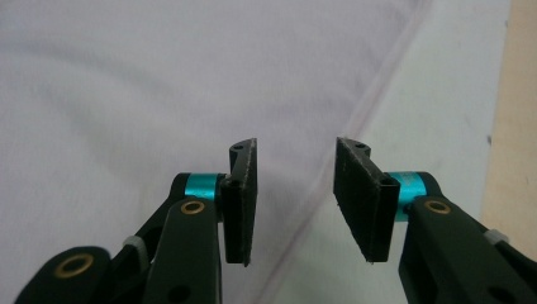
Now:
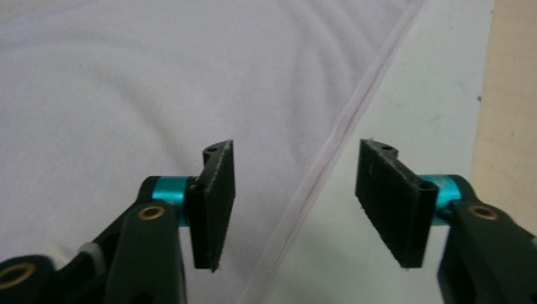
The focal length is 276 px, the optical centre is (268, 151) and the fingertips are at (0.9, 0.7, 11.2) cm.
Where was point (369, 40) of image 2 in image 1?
[369, 56]
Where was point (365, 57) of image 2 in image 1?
[361, 79]
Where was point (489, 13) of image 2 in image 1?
[503, 25]
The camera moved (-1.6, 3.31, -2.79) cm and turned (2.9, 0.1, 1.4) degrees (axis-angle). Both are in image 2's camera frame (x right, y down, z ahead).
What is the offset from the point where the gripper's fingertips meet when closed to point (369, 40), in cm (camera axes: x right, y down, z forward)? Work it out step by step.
Same point in image 1: (369, 56)
Lens distortion: small
With the camera's turn undone = (369, 56) rotated by (-2.9, -0.1, -1.4) degrees = (365, 69)
Disparity in y = 69 - 40 = 29 px
Pixels from centre = 69 - 151 = -82 px
Depth = (focal length * move down - pixels from centre * move ahead) / disparity = (276 * 3.31 - (-82) * (-2.79)) / 29 = (913.56 - 228.78) / 29 = 684.78 / 29 = 23.6 cm
Right of the camera = (x - centre x) * depth / focal length = (369 - 268) * 23.6 / 276 = 8.6 cm
Down from the camera = (y - centre y) * depth / focal length = (40 - 151) * 23.6 / 276 = -9.5 cm
From the fingertips = (right, down, depth) - fingertips = (8.6, -9.5, 23.6) - (0.9, 0.7, 11.2) = (7.7, -10.2, 12.4) cm
Between the fingers? no
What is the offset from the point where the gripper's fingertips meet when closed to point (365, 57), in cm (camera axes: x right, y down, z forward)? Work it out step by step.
Same point in image 1: (361, 79)
Lens distortion: small
With the camera's turn undone = (361, 79) rotated by (-2.9, -0.1, -1.4) degrees = (358, 92)
Disparity in y = 92 - 57 = 35 px
Pixels from centre = 92 - 151 = -59 px
Depth = (focal length * move down - pixels from centre * move ahead) / disparity = (276 * 3.31 - (-59) * (-2.79)) / 35 = (913.56 - 164.61) / 35 = 748.95 / 35 = 21.4 cm
Right of the camera = (x - centre x) * depth / focal length = (365 - 268) * 21.4 / 276 = 7.5 cm
Down from the camera = (y - centre y) * depth / focal length = (57 - 151) * 21.4 / 276 = -7.3 cm
From the fingertips = (right, down, depth) - fingertips = (7.5, -7.3, 21.4) - (0.9, 0.7, 11.2) = (6.6, -8.0, 10.2) cm
Between the fingers? no
